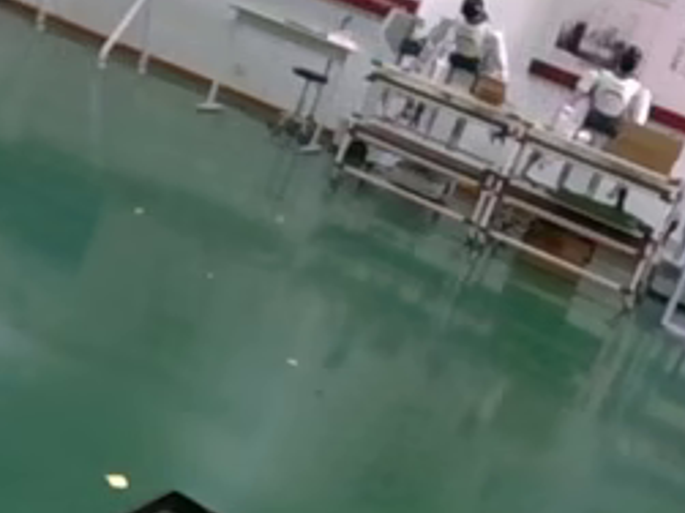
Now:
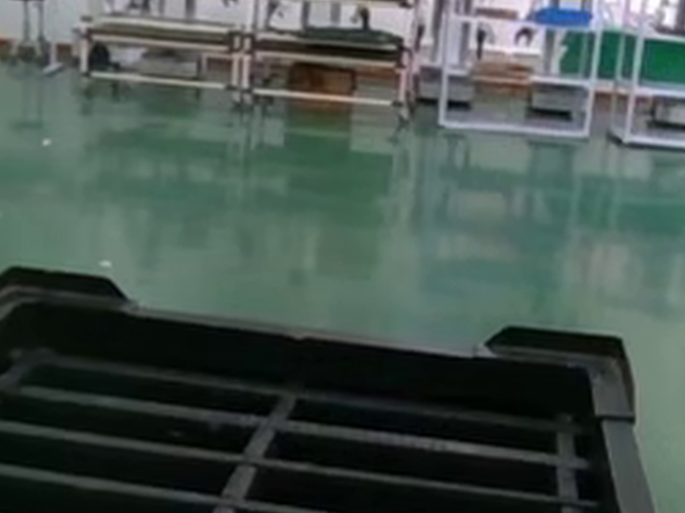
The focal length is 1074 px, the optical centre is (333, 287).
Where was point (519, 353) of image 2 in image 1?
out of view
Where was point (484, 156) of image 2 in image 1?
out of view
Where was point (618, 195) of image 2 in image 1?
out of view
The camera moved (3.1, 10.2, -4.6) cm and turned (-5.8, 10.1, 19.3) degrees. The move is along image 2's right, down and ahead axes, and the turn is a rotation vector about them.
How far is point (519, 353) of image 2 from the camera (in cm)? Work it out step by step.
Match in image 1: out of view, so can't triangulate
Depth by eye ≈ 55.6 cm
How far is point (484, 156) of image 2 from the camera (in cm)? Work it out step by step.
Match in image 1: out of view, so can't triangulate
Depth by eye ≈ 534.6 cm
